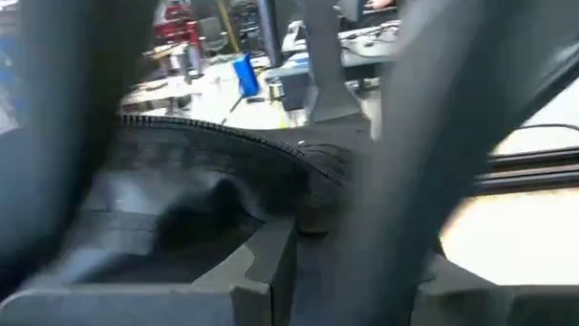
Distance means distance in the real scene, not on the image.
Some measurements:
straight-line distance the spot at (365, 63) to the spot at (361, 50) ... 101 mm
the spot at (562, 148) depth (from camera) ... 442 mm
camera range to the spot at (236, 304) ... 35 mm
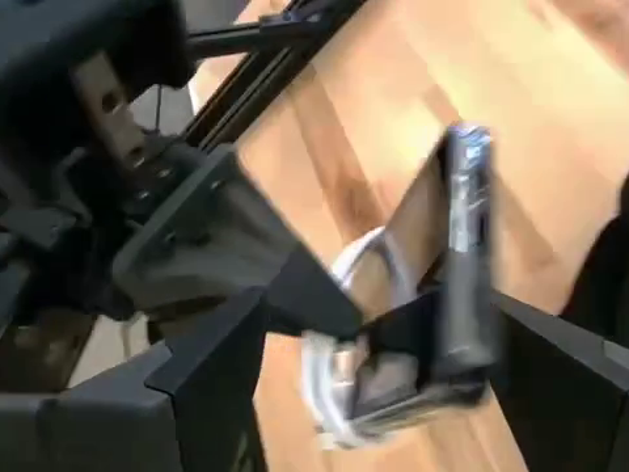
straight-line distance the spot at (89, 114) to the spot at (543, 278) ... 250 mm
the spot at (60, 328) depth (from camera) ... 172 mm
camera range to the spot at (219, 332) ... 79 mm
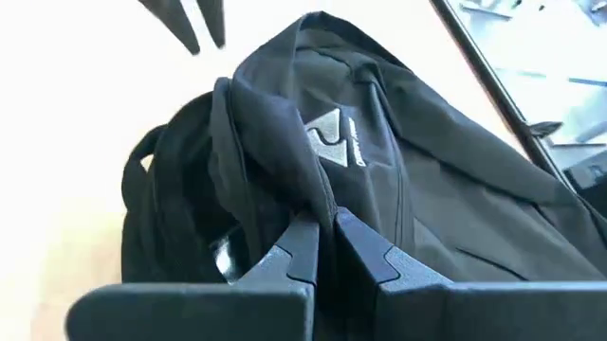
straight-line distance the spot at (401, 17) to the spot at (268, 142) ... 578 mm
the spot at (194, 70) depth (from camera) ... 364 mm
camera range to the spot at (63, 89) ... 299 mm
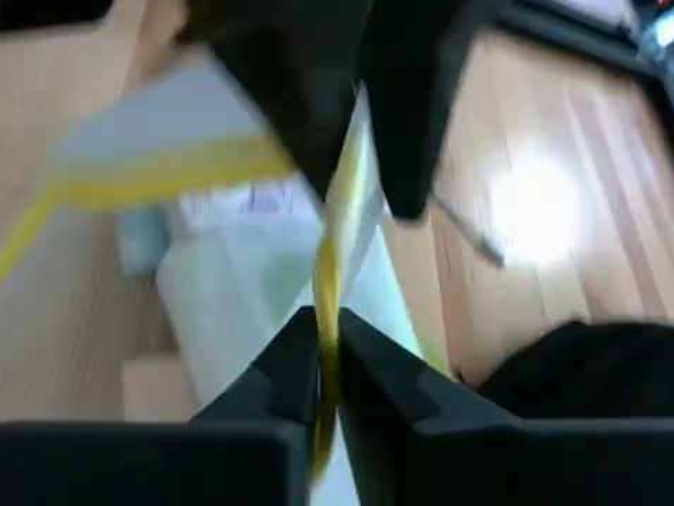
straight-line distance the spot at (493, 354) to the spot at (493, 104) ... 251 mm
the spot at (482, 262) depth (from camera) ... 363 mm
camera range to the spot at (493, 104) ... 454 mm
